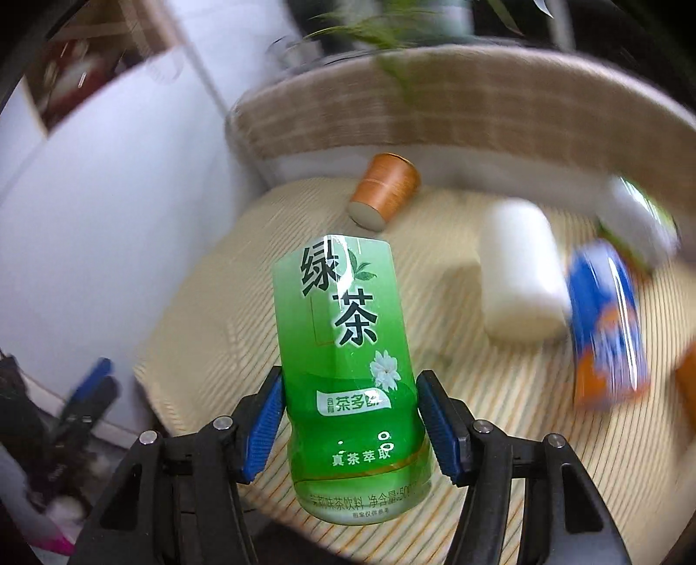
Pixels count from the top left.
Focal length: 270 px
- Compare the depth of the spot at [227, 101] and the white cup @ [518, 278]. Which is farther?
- The spot at [227, 101].
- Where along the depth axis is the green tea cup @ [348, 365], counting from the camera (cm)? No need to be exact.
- 10 centimeters.
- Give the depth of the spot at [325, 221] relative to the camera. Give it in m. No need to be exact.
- 0.36 meters.
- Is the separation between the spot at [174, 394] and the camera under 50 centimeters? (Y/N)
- Y.
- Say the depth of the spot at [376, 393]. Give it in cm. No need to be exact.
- 9 centimeters.
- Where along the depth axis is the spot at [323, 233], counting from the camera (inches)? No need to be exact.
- 14 inches.
